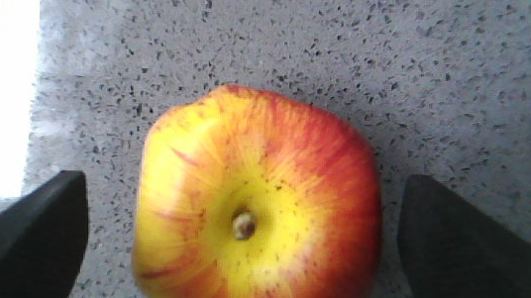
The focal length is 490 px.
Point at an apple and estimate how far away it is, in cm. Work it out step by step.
Location: (260, 210)
Edge pixels: (136, 203), (381, 227)
Size in pixels = √((381 - 136)² + (227 - 203)²) = 246 px
Actual size ≈ 6.1 cm
Distance = focal length × actual size / size in pixels = 490 × 6.1 / 246 = 12.2 cm
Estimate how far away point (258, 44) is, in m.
0.183
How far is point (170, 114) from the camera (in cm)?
13.0
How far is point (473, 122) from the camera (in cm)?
18.0
